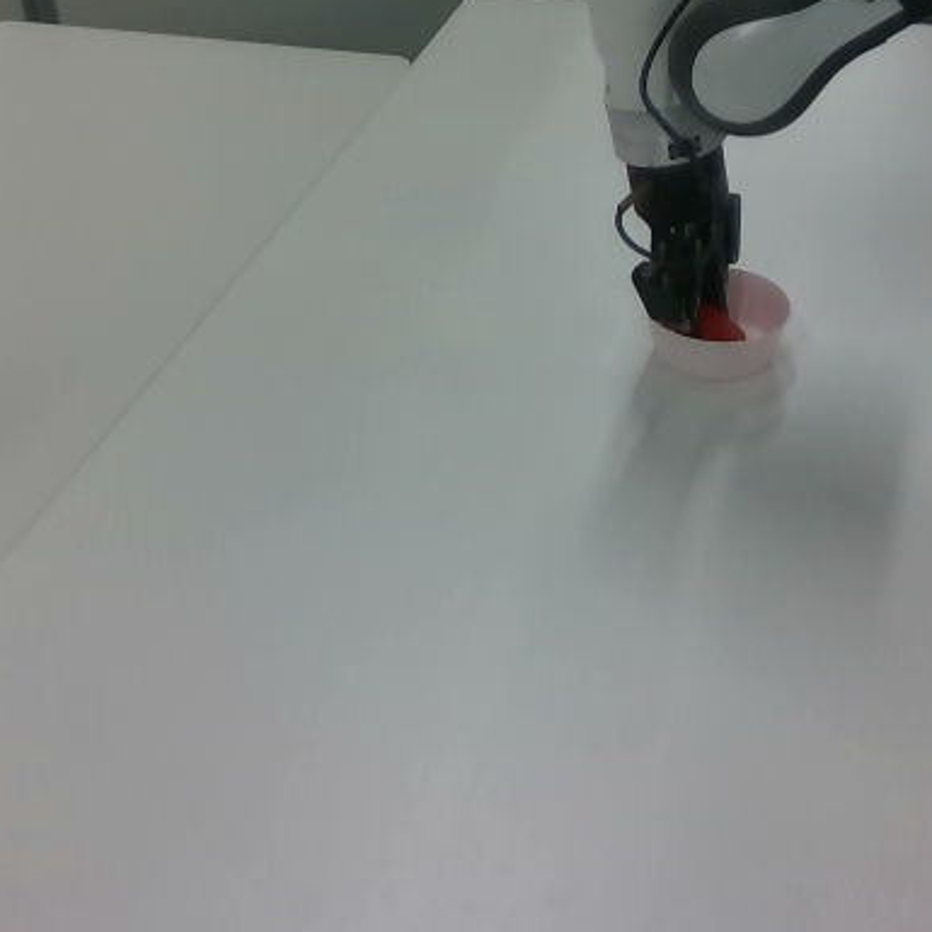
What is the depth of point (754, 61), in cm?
94.1
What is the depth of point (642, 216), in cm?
115.5
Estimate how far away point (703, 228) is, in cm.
117.8
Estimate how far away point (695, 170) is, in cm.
111.3
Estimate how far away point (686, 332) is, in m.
1.197
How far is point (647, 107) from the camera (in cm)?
108.2
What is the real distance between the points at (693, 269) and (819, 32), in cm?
27.4
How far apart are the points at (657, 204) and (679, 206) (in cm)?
1.7
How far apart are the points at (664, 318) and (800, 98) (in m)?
0.262
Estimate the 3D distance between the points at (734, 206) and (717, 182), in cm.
8.7
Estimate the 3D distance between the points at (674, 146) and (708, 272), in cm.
16.4
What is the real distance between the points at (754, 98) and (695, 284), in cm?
24.3
